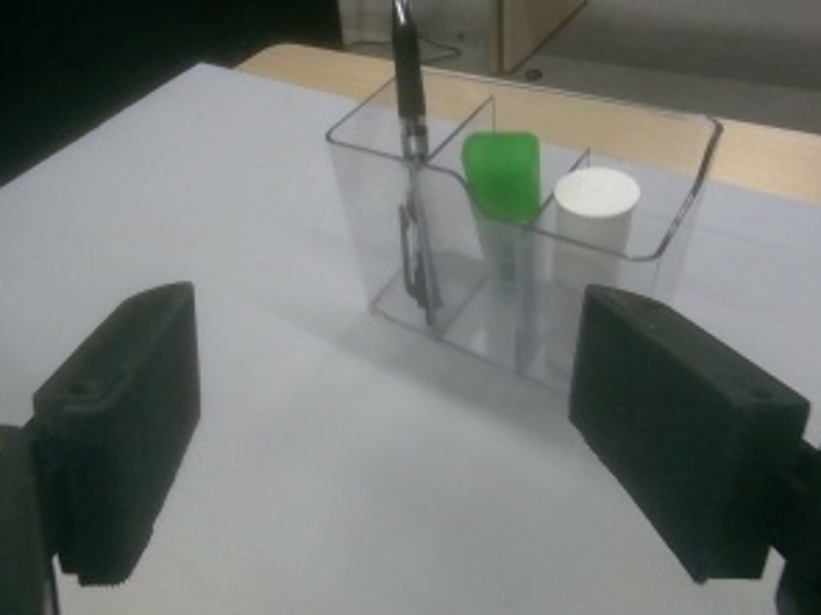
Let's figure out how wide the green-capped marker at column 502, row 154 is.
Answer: About 2.3 centimeters across.
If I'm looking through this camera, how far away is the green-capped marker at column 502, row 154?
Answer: Somewhere near 19.2 centimeters.
